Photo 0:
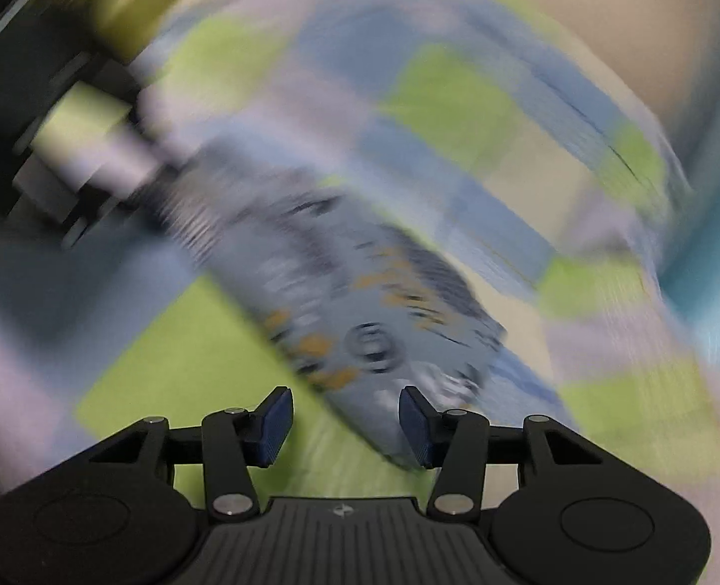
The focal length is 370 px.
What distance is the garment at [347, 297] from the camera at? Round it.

~22 centimetres

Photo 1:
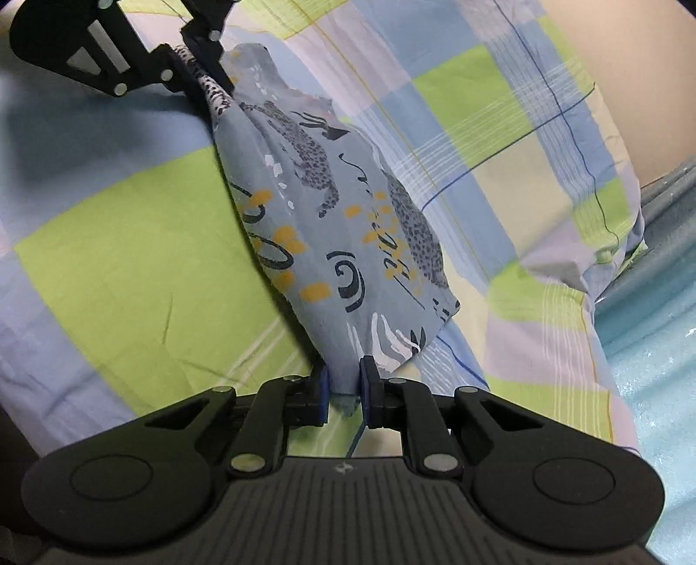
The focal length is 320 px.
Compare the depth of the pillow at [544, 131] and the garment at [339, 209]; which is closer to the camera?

the garment

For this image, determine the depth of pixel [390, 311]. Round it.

~19 centimetres

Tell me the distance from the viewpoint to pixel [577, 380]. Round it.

~32 centimetres

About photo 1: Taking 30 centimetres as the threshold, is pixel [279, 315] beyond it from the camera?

no

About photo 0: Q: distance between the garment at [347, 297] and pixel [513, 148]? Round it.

~43 centimetres

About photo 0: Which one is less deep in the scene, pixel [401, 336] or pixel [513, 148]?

pixel [401, 336]

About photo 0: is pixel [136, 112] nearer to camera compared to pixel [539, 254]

yes

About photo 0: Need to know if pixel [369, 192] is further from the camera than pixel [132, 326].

yes

